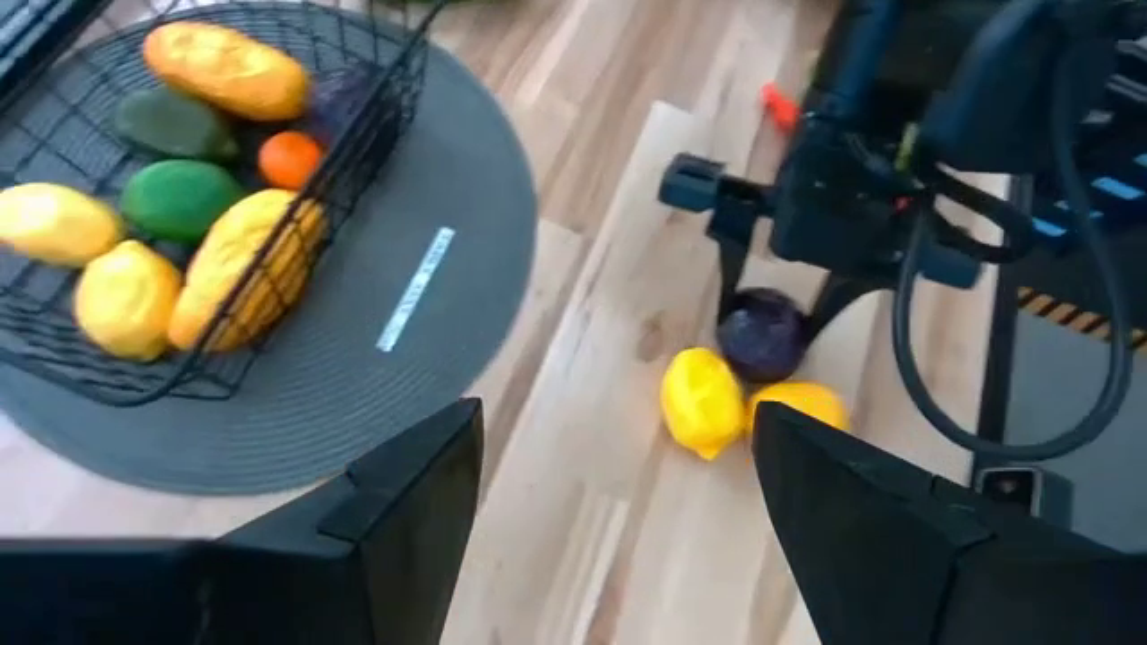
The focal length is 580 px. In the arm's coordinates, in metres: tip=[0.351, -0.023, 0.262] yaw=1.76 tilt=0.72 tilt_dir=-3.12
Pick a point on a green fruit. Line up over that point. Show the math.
Green fruit: at (176, 196)
Spot straight below the gripper: (533, 509)
Error right in the picture ≈ -0.222 m
Error up in the picture ≈ 0.175 m
Picture right, in the arm's axes = (cos(yaw), sin(yaw)) = (cos(1.76), sin(1.76)) = (-0.188, 0.982)
Picture up, in the arm's axes = (-sin(yaw), cos(yaw)) = (-0.982, -0.188)
Move = error right × picture right + error up × picture up = -0.222 × (-0.188, 0.982) + 0.175 × (-0.982, -0.188) = (-0.130, -0.251) m
Target = tip + move = (0.351, -0.023) + (-0.130, -0.251) = (0.221, -0.274) m
Length of the move = √((-0.130)² + (-0.251)²) = 0.283 m
Lined up to begin with (within 0.02 m)? 0.283 ≥ 0.02, so no
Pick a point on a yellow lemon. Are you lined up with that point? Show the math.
Yellow lemon: at (703, 409)
Spot straight below the gripper: (533, 509)
Error right in the picture ≈ 0.101 m
Error up in the picture ≈ 0.057 m
Picture right, in the arm's axes = (cos(yaw), sin(yaw)) = (cos(1.76), sin(1.76)) = (-0.188, 0.982)
Picture up, in the arm's axes = (-sin(yaw), cos(yaw)) = (-0.982, -0.188)
Move = error right × picture right + error up × picture up = 0.101 × (-0.188, 0.982) + 0.057 × (-0.982, -0.188) = (-0.075, 0.088) m
Target = tip + move = (0.351, -0.023) + (-0.075, 0.088) = (0.276, 0.065) m
Length of the move = √((-0.075)² + 0.088²) = 0.116 m
Lined up (within 0.02 m)? 0.116 ≥ 0.02, so no
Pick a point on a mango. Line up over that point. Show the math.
Mango: at (61, 226)
Spot straight below the gripper: (533, 509)
Error right in the picture ≈ -0.281 m
Error up in the picture ≈ 0.151 m
Picture right, in the arm's axes = (cos(yaw), sin(yaw)) = (cos(1.76), sin(1.76)) = (-0.188, 0.982)
Picture up, in the arm's axes = (-sin(yaw), cos(yaw)) = (-0.982, -0.188)
Move = error right × picture right + error up × picture up = -0.281 × (-0.188, 0.982) + 0.151 × (-0.982, -0.188) = (-0.095, -0.304) m
Target = tip + move = (0.351, -0.023) + (-0.095, -0.304) = (0.256, -0.327) m
Length of the move = √((-0.095)² + (-0.304)²) = 0.318 m
Lined up to begin with (within 0.02 m)? 0.318 ≥ 0.02, so no
